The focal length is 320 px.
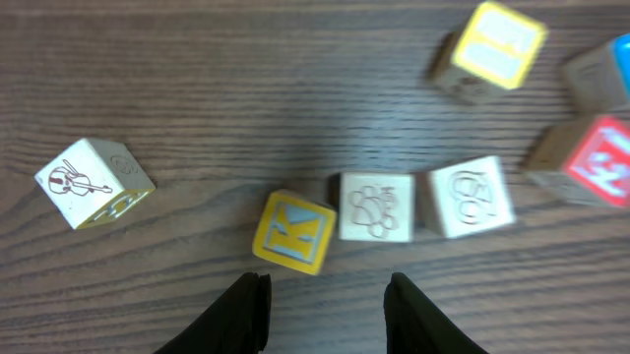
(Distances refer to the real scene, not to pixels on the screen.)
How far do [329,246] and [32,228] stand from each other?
0.540 feet

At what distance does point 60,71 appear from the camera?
17.6 centimetres

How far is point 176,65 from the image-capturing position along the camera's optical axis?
0.173 meters

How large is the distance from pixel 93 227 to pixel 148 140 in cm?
5.7

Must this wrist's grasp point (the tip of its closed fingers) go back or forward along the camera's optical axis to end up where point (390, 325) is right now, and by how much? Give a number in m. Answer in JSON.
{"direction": "back", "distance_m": 0.022}

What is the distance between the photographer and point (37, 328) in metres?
0.176

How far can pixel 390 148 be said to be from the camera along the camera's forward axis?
0.169 m

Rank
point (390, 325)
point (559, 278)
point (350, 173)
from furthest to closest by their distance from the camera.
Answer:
point (559, 278) → point (350, 173) → point (390, 325)

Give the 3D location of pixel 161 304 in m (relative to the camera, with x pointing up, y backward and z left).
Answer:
(-0.069, -0.173, 0.084)

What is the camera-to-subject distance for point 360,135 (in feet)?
0.555

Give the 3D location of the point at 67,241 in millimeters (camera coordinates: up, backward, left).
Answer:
(-35, -175, 138)

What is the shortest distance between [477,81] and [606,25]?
9.0 cm

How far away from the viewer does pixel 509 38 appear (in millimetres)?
135

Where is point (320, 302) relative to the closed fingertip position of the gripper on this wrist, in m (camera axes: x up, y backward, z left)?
(-0.033, -0.075, -0.003)

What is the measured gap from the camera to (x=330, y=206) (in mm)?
153

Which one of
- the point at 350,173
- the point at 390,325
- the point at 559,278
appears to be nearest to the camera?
the point at 390,325

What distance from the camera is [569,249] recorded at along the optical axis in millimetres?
165

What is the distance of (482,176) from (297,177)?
0.088 m

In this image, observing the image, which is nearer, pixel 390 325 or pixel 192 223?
pixel 390 325

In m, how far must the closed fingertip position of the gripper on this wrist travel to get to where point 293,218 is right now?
0.048

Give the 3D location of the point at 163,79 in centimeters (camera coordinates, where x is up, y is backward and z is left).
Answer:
(5.4, -17.4, 8.3)

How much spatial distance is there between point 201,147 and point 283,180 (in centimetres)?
4.8

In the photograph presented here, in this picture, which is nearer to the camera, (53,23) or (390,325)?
(390,325)

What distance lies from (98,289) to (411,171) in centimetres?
18.2

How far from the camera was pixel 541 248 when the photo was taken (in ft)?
0.543

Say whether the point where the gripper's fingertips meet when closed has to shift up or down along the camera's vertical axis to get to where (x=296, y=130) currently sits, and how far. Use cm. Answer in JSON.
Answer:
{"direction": "up", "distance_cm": 5.9}
